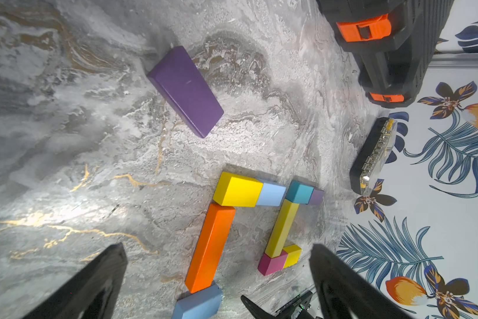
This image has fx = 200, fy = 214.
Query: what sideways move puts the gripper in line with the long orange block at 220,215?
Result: About 0.3 centimetres right.
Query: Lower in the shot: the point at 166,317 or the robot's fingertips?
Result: In the shot, the point at 166,317 appears lower than the robot's fingertips.
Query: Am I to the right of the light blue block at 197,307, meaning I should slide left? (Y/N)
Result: Y.
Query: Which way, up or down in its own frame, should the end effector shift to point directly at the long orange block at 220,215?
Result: Shift down.
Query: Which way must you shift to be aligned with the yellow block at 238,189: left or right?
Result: Hmm, right.
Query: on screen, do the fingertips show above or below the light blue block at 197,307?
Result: The fingertips appear above the light blue block at 197,307 in the image.
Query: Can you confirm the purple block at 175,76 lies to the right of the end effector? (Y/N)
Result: N.
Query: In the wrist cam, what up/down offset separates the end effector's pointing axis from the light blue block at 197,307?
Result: 16.5 centimetres down in the tool frame.
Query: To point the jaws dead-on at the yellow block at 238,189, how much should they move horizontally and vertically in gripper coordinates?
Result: Go 2.2 centimetres right and 4.3 centimetres down.
